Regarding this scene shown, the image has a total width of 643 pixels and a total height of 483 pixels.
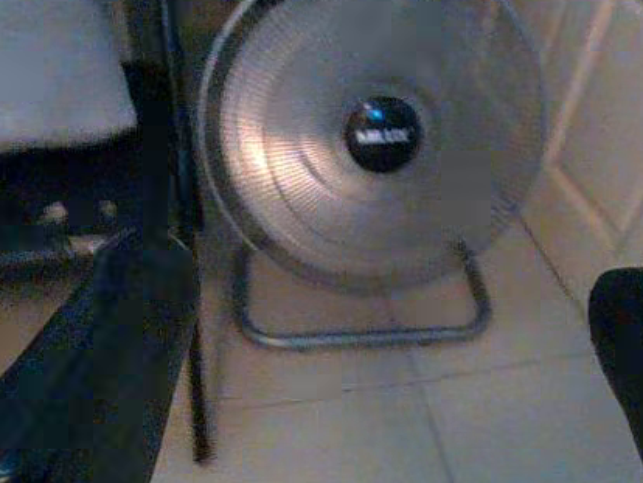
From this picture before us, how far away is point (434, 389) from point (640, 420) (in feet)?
2.699

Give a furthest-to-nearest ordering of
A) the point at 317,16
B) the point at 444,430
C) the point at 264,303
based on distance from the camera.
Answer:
the point at 264,303 > the point at 444,430 > the point at 317,16

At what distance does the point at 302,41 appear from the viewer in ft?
2.412

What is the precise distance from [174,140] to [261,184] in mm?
123

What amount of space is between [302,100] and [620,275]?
0.676m

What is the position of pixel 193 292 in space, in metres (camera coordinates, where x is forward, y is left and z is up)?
(0.104, 0.021, -0.008)

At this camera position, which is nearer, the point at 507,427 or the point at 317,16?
the point at 317,16

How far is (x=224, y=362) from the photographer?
0.897 metres

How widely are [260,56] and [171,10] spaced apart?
0.363 ft

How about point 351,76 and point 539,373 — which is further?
point 539,373

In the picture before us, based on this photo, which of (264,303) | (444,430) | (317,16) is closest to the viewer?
(317,16)

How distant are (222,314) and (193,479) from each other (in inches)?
9.63

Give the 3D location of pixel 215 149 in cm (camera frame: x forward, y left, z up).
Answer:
(77.9, 12.9, 11.2)

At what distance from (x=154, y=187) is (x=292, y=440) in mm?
384

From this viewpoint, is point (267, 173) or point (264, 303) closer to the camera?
point (267, 173)

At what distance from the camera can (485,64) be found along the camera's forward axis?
76.0cm

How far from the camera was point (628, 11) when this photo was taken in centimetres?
80.9

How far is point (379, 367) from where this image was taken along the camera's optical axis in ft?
2.971

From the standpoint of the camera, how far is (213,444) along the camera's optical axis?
820 mm

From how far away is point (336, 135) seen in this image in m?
0.752

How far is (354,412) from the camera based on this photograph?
860mm

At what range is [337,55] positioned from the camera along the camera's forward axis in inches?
29.06

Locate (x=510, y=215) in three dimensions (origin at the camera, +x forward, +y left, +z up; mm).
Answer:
(822, -247, 35)
